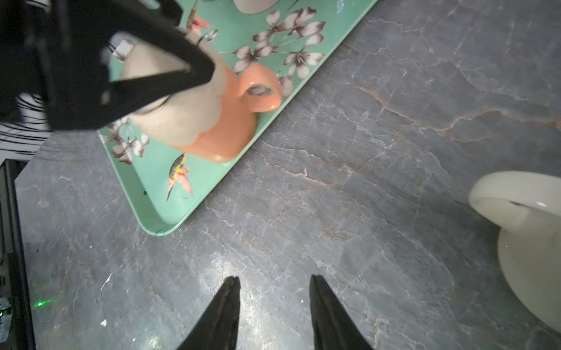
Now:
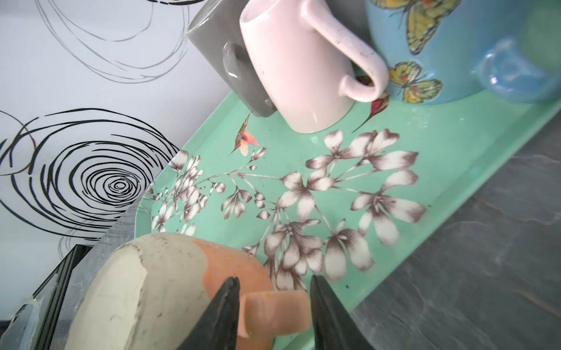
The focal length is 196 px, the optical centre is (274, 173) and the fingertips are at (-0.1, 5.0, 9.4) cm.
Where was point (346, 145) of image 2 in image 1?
[282, 21]
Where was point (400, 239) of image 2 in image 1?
[308, 75]
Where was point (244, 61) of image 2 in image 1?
out of view
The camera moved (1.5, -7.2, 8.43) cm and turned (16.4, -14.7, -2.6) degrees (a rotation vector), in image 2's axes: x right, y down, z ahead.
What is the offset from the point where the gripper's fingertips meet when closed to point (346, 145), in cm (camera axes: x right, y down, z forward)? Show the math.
Match in image 1: (282, 21)
Lens distortion: small, but non-square pixels can throw off triangulation
Estimated depth ≈ 17.1 cm
Right of the camera = (x − centre x) × depth ÷ focal length = (346 − 274) × 17.1 ÷ 196 = 6.3 cm
Down from the camera = (y − centre y) × depth ÷ focal length = (145 − 173) × 17.1 ÷ 196 = -2.4 cm
From the fingertips = (right, down, depth) − fingertips = (6.3, -2.4, 17.1) − (-0.1, 5.0, 9.4) = (6.4, -7.4, 7.7) cm
Would the fingertips close on that exact spot? no
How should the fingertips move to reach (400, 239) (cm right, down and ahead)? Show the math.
Match in image 1: (308, 75)
Lens distortion: small, but non-square pixels can throw off triangulation
Estimated depth ≈ 12.1 cm
Right of the camera ≈ 7.8 cm
Down from the camera ≈ 3.8 cm
From the fingertips = (right, down, depth) − fingertips = (7.8, 3.8, 12.1) − (-0.1, 5.0, 9.4) = (7.9, -1.2, 2.7) cm
Would the fingertips close on that exact spot? no
